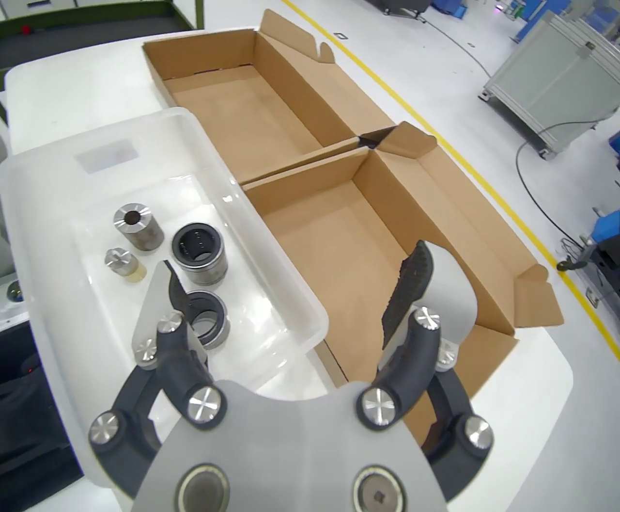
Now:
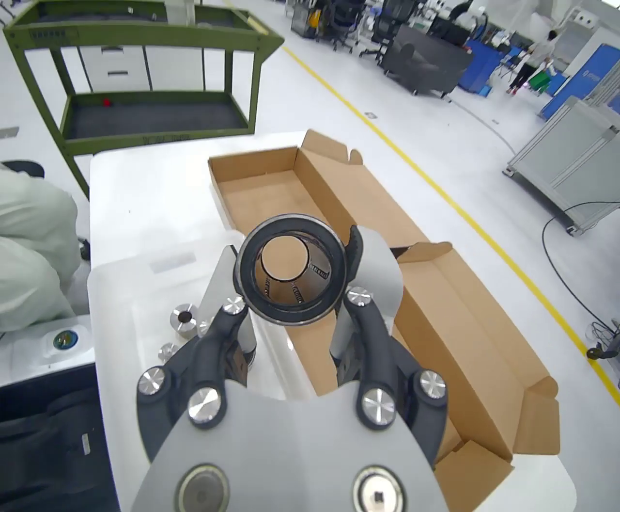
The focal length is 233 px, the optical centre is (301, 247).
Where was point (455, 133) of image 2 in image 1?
[431, 56]
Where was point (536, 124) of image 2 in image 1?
[511, 48]
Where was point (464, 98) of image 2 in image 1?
[438, 19]
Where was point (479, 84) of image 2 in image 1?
[453, 4]
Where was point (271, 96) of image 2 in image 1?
[223, 15]
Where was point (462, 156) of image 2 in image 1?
[439, 81]
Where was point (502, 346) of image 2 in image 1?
[491, 239]
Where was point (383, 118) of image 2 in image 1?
[354, 39]
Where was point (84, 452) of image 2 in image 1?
hidden
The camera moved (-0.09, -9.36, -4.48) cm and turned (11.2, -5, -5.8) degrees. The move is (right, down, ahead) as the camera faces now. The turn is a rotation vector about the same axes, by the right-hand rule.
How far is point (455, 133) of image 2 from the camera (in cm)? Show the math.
Match in image 1: (431, 56)
Lens distortion: too large to triangulate
Depth by eye ≈ 262.6 cm
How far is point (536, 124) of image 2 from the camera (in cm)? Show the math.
Match in image 1: (511, 48)
Lens distortion: too large to triangulate
Depth by eye ≈ 398.4 cm
